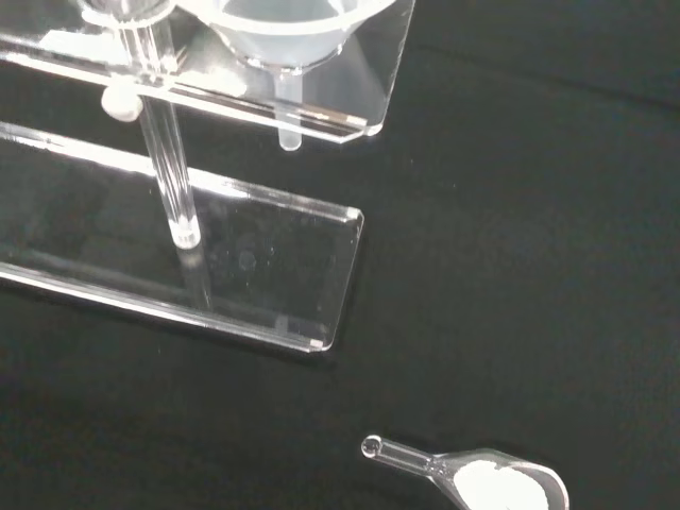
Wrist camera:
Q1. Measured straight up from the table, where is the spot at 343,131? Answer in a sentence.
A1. Its height is 182 millimetres.

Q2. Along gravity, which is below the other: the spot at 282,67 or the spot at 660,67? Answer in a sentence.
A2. The spot at 660,67 is lower.

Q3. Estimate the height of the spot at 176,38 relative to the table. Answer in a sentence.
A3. Its height is 183 millimetres.

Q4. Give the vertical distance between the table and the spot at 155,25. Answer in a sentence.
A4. It's 184 millimetres up.

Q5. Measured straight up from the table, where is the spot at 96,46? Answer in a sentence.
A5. Its height is 183 millimetres.

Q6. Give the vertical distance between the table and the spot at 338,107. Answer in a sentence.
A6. Its height is 185 millimetres.

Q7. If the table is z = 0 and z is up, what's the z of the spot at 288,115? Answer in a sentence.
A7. Its height is 180 millimetres.

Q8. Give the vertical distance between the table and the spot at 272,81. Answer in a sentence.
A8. Its height is 184 millimetres.

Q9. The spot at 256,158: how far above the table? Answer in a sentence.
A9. It's 0 millimetres up.

